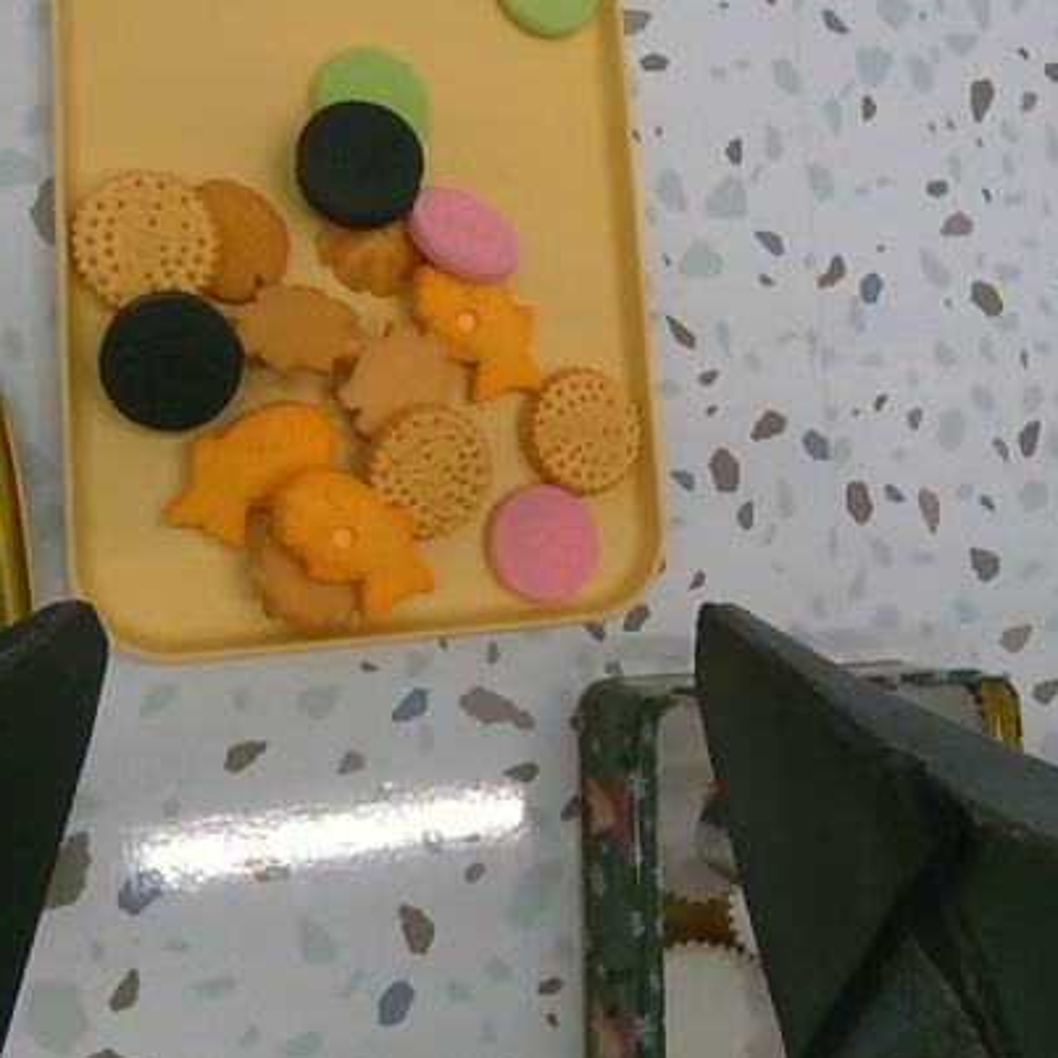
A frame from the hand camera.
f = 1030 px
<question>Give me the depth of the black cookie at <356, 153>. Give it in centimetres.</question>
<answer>~36.1 cm</answer>
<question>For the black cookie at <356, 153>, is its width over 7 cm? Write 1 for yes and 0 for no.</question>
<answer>0</answer>
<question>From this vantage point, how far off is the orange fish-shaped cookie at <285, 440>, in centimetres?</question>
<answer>~34.6 cm</answer>
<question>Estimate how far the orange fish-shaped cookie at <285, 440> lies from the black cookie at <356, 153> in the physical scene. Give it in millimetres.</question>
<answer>~105 mm</answer>
